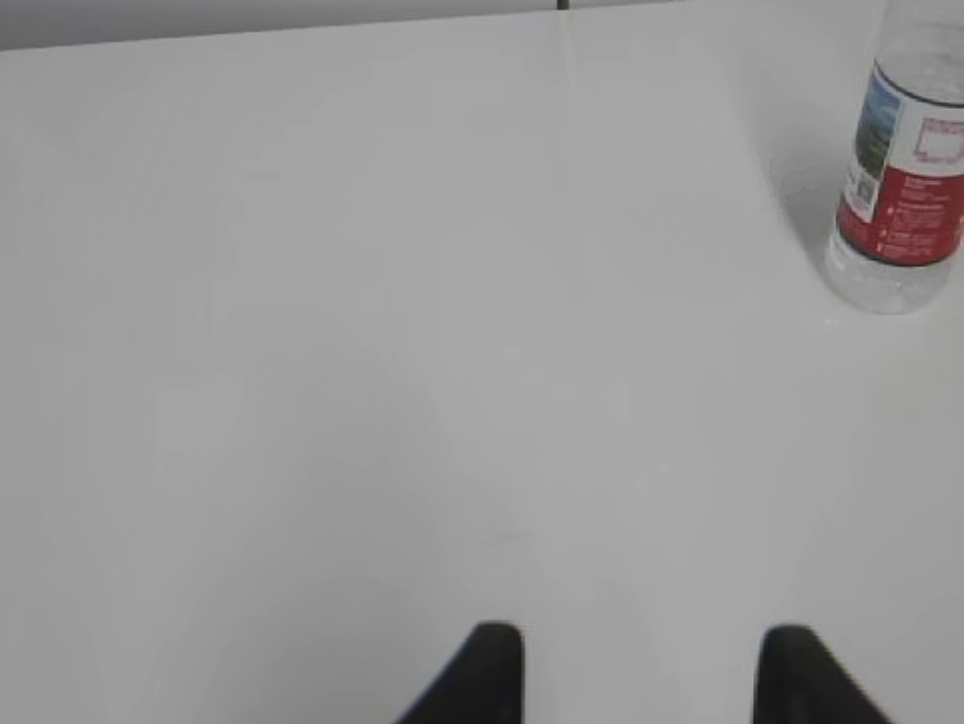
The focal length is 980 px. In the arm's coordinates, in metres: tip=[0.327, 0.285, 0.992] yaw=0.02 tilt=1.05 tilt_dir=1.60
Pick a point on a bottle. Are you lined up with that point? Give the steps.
Bottle: at (926, 151)
Where the gripper would land if lowered vertically: below the image
Offset right in the image ≈ 0.117 m
Offset up in the image ≈ 0.296 m
Image right, in the arm's axes = (cos(yaw), sin(yaw)) = (cos(0.02), sin(0.02)) = (1.000, 0.020)
Image up, in the arm's axes = (-sin(yaw), cos(yaw)) = (-0.020, 1.000)
Move = offset right × image right + offset up × image up = 0.117 × (1.000, 0.020) + 0.296 × (-0.020, 1.000) = (0.111, 0.298) m
New position = tip + move = (0.327, 0.285) + (0.111, 0.298) = (0.438, 0.583) m
Distance to move = √(0.111² + 0.298²) = 0.318 m
Lined up (within 0.02 m)? 0.318 ≥ 0.02, so no
